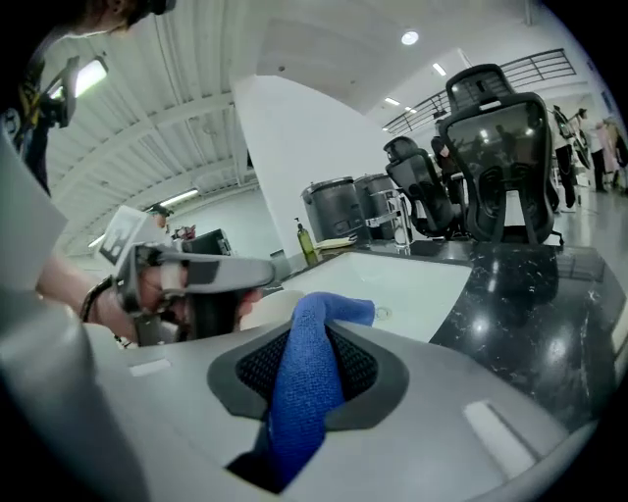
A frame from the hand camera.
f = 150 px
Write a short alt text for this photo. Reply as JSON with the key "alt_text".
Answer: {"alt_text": "Wide-angle view from a gripper over a white sink in a dark countertop, with a blue cloth in front and black mesh office chairs behind."}
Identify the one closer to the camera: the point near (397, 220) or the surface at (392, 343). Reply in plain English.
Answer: Going with the surface at (392, 343).
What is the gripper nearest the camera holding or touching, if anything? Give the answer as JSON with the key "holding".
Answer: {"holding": "a blue cloth"}
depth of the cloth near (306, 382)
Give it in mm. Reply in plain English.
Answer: About 65 mm from the camera.
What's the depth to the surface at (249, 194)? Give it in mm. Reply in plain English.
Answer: Looks like 3922 mm.
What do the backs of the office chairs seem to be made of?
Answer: Black mesh
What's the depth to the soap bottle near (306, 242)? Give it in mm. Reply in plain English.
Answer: Estimated at 720 mm.
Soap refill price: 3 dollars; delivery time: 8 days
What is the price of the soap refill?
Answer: The soap refill costs 3 dollars.
